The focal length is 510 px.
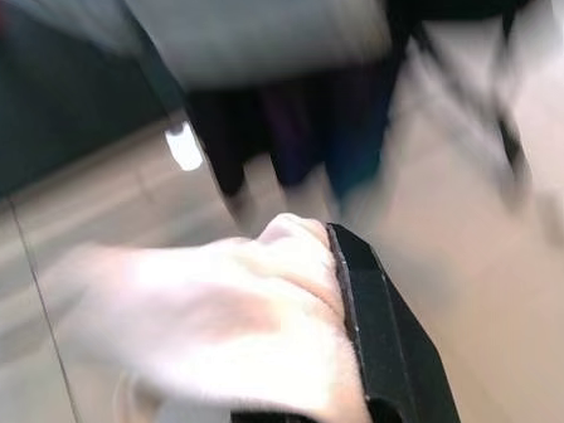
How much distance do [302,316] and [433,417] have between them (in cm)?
2.1

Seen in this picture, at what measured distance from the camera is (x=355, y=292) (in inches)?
3.13

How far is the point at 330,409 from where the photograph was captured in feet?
0.207

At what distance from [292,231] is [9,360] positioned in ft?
3.021

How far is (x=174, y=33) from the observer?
394 millimetres

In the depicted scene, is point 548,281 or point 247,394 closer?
point 247,394

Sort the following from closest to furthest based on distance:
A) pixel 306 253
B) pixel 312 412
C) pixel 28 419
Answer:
1. pixel 312 412
2. pixel 306 253
3. pixel 28 419

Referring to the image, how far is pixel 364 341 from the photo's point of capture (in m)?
0.071

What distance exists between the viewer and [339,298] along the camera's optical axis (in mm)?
79

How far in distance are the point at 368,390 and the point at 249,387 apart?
15 millimetres

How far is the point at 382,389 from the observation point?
66 millimetres

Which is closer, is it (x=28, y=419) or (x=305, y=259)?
(x=305, y=259)

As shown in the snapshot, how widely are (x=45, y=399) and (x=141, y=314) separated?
2.893 feet

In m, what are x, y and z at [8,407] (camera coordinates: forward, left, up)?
(0.823, 0.436, -0.310)

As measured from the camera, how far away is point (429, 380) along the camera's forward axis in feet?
0.230

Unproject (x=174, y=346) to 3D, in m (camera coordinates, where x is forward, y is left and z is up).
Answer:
(0.076, 0.016, -0.020)

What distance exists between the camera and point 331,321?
74 millimetres

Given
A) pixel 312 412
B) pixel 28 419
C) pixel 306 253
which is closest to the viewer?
pixel 312 412

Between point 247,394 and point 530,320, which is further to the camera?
point 530,320

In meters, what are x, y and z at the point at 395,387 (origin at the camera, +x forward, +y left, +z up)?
(0.067, -0.015, -0.023)

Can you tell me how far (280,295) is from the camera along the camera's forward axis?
76 mm

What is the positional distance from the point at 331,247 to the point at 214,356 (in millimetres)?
32
